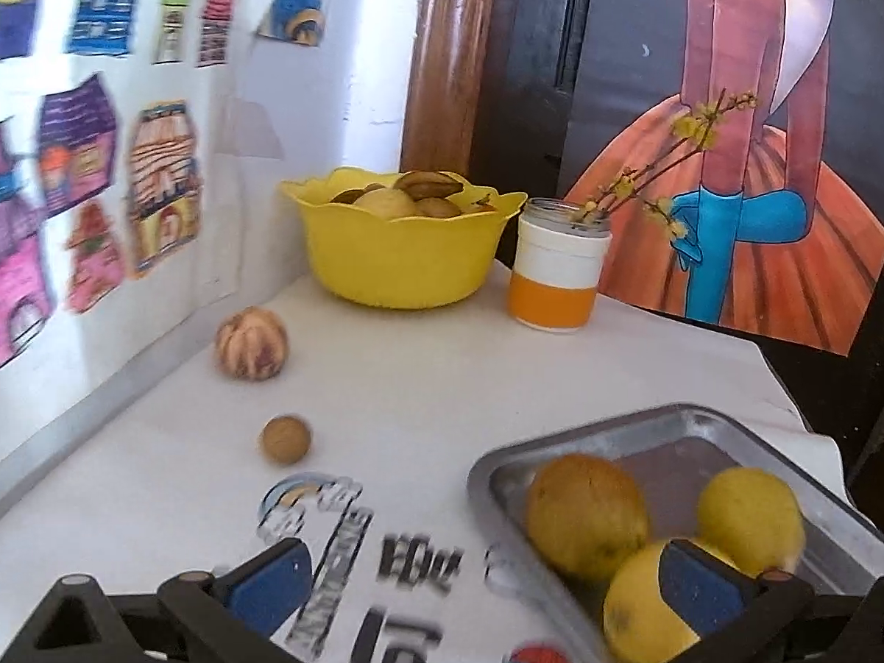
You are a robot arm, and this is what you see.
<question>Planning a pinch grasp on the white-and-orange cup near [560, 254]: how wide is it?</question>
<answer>About 7.3 centimeters.</answer>
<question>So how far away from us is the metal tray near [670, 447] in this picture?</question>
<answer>About 33.2 centimeters.</answer>
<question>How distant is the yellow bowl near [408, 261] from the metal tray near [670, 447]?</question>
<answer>About 23.6 centimeters.</answer>
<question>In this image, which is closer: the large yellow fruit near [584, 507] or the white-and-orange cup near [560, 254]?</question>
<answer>The large yellow fruit.</answer>
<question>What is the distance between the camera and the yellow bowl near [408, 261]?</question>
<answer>About 40.5 centimeters.</answer>
